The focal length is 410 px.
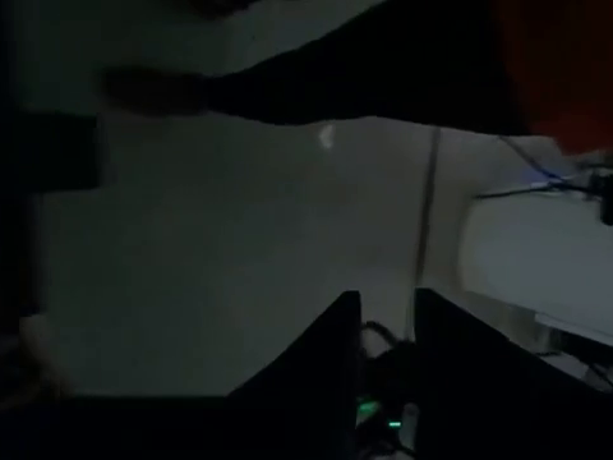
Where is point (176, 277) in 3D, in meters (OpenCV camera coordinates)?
(-0.217, 0.081, 0.725)

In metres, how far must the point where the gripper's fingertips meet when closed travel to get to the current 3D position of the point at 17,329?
0.125

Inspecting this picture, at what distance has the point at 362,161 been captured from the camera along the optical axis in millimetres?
962

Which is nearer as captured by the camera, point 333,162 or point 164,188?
point 164,188

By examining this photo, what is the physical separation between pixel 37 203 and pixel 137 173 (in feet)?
1.777

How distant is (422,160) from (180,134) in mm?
673

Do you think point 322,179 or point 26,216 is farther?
point 322,179

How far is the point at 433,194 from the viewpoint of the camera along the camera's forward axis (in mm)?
1158

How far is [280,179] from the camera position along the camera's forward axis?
0.824 metres

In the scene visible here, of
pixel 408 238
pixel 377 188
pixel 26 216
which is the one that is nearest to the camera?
pixel 26 216

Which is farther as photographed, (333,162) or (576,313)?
(576,313)

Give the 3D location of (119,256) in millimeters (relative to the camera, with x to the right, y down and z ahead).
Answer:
(-282, 40, 658)

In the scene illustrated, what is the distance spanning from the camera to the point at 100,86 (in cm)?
59.9

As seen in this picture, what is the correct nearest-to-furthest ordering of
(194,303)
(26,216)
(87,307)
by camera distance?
(26,216) < (87,307) < (194,303)

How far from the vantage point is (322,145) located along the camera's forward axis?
2.881 ft

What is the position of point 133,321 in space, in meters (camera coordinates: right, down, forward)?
(-0.274, 0.146, 0.688)

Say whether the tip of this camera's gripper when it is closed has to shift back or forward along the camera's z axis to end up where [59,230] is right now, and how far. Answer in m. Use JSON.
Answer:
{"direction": "forward", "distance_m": 0.490}

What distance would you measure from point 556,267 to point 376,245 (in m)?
0.523

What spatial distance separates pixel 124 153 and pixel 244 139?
205mm

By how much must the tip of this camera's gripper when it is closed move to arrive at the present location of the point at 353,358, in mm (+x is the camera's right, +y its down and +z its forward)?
(-13, 3, -34)

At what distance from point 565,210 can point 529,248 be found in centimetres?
14.5

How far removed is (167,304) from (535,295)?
0.986 meters

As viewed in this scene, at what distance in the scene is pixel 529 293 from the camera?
114.4 cm

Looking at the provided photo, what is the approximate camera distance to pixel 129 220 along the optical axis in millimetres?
658

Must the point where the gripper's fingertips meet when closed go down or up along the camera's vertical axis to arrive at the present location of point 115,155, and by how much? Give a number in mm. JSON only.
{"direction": "up", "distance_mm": 128}

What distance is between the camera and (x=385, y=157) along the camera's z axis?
3.322 ft

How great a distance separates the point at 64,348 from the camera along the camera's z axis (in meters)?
0.625
